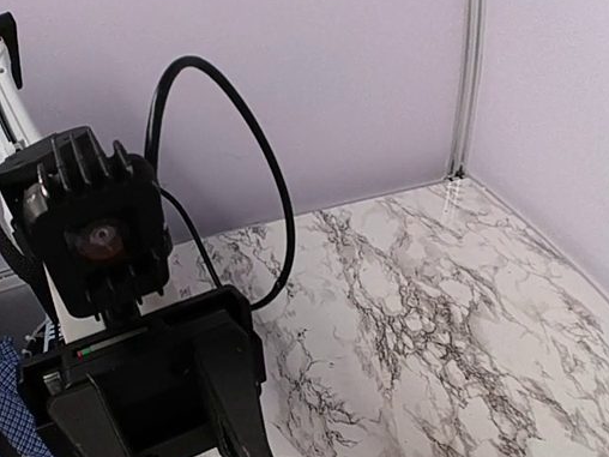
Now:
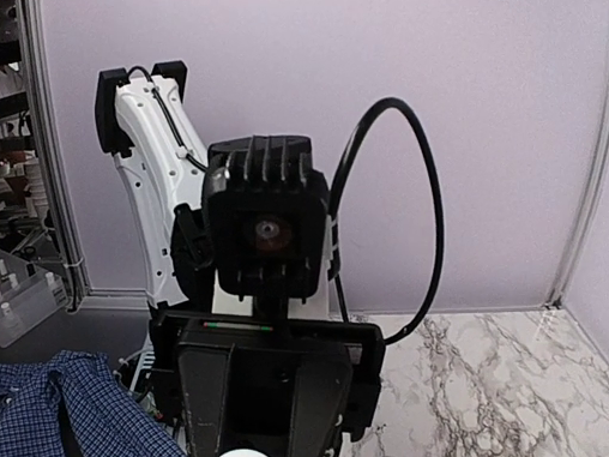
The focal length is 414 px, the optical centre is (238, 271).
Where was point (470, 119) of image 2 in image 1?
[327, 6]
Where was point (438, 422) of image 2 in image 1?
[360, 314]
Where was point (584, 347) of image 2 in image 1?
[497, 210]
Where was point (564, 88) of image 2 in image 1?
out of view
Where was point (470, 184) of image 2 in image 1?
[340, 70]
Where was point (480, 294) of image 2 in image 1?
[377, 179]
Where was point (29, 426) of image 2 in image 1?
out of view
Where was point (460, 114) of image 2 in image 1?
[315, 3]
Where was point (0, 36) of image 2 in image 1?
out of view
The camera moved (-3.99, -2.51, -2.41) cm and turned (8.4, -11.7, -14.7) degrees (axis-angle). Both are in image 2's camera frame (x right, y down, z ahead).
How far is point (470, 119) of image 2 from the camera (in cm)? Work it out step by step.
In image 1: (327, 6)
Lens distortion: too large to triangulate
Depth: about 59.2 cm
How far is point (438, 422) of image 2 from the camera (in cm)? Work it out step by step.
In image 1: (360, 314)
Lens distortion: too large to triangulate
Depth: about 49.8 cm
